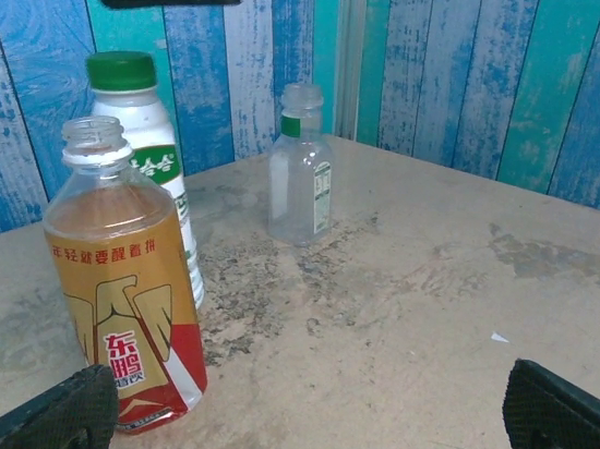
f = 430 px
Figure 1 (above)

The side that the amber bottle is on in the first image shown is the left.
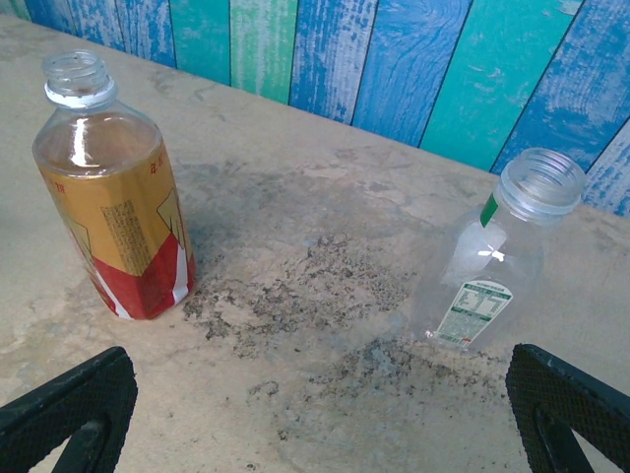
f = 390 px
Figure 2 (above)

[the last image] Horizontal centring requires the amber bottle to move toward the right.
